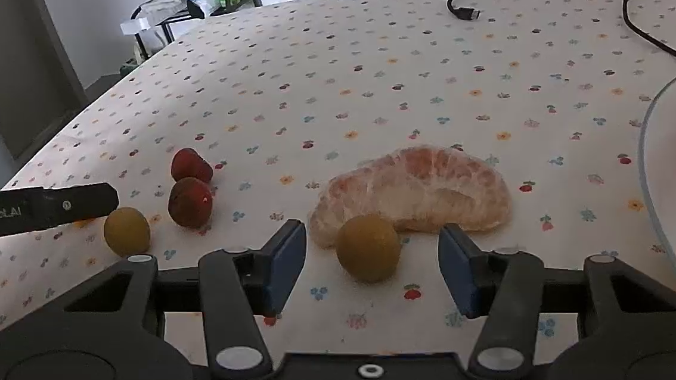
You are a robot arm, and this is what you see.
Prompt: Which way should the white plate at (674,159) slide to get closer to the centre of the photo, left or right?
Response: left

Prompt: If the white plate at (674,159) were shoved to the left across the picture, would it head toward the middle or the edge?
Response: the middle

